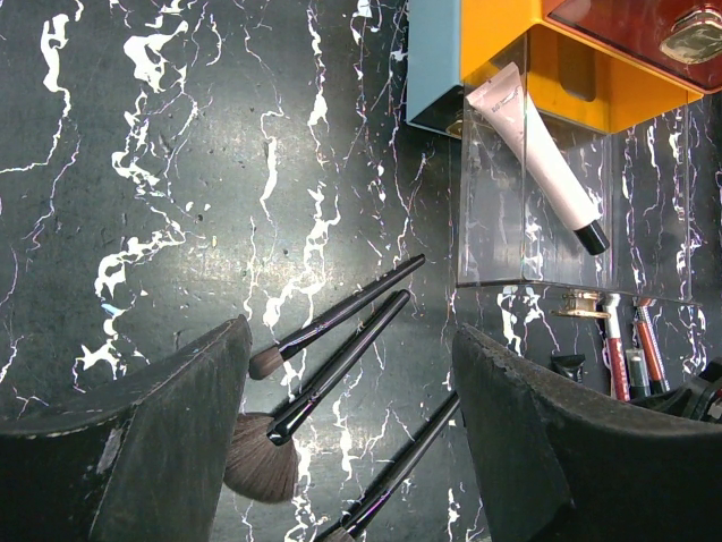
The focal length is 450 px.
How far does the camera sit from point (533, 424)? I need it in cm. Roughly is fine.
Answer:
8
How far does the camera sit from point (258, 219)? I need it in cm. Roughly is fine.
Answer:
32
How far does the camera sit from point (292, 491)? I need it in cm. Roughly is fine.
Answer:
31
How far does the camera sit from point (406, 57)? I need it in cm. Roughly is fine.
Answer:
39
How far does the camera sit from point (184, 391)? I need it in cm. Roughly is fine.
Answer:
9
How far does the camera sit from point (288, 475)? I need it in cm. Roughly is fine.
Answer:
30
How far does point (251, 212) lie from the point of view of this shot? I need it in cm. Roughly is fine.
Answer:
32
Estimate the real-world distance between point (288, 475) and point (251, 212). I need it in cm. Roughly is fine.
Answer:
18
